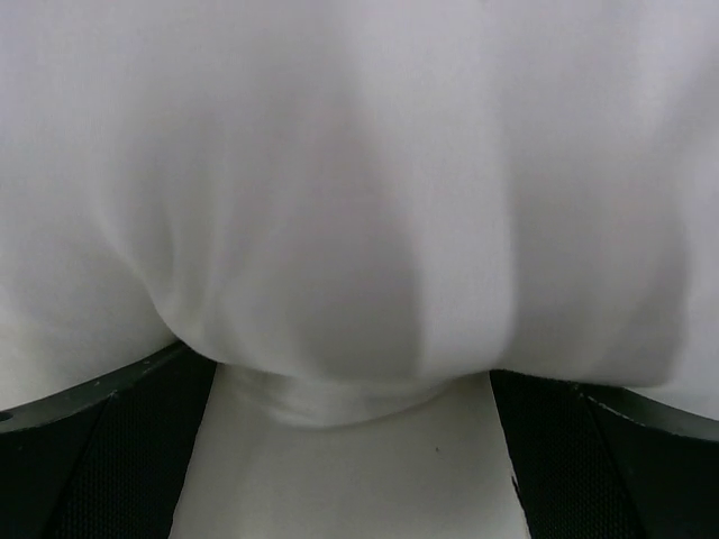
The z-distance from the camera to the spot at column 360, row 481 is 11.7 centimetres.
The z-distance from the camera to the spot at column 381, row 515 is 11.6 centimetres.
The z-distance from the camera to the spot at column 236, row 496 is 11.6 centimetres.
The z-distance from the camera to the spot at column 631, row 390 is 9.1 centimetres.
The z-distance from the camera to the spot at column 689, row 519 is 6.2 centimetres.
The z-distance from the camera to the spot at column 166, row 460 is 11.0 centimetres.
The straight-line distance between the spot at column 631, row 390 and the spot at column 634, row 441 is 2.3 centimetres.
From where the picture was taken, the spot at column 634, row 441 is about 7.1 centimetres away.
